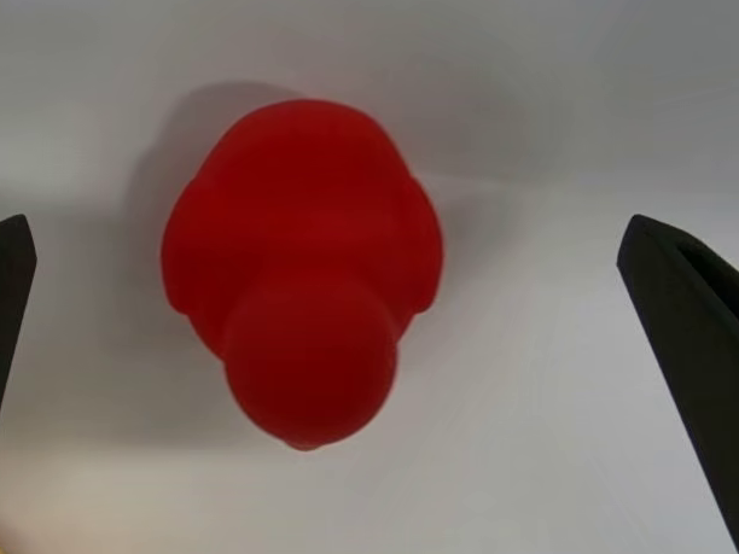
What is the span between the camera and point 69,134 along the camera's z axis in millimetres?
131

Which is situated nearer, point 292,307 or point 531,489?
point 292,307

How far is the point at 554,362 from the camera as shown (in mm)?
162

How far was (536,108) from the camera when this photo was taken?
0.14 m

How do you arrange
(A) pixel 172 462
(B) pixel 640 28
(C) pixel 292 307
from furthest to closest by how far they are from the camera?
1. (A) pixel 172 462
2. (B) pixel 640 28
3. (C) pixel 292 307

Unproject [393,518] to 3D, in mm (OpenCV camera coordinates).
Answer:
(5, 53, 173)

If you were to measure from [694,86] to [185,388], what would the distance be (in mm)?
109

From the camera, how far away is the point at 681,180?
5.91 inches

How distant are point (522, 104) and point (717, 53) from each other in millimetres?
34

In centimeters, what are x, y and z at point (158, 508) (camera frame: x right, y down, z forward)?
(-4.6, 5.0, 16.4)

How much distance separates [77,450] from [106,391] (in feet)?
0.05

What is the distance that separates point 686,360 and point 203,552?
112 mm

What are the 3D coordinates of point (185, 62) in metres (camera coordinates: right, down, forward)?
(-0.031, -0.036, 0.129)

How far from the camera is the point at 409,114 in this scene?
0.454 feet

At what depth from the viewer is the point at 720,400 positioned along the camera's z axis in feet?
0.33

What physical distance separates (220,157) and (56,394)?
0.07m

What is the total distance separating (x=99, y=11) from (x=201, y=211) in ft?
0.13

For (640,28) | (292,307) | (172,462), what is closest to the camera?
(292,307)

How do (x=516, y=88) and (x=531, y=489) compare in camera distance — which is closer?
(x=516, y=88)

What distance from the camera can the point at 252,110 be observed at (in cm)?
13.4

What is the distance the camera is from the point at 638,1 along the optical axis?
0.447 feet

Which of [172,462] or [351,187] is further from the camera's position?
[172,462]

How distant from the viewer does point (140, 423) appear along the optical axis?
0.510 feet
